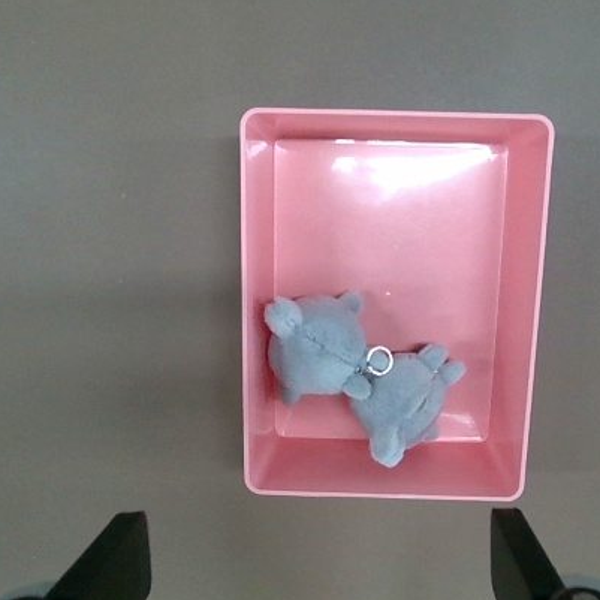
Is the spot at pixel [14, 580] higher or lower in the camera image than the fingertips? lower
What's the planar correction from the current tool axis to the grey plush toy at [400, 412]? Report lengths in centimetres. right by 5.1 cm, down by 7.2 cm
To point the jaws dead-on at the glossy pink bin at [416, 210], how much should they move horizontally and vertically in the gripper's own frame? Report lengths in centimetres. right by 7.0 cm, up by 10.8 cm
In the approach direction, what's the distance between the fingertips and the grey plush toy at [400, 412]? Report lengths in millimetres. 345 mm
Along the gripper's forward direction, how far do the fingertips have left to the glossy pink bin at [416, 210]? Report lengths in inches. 15.8 in
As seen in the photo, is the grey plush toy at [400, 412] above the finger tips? yes
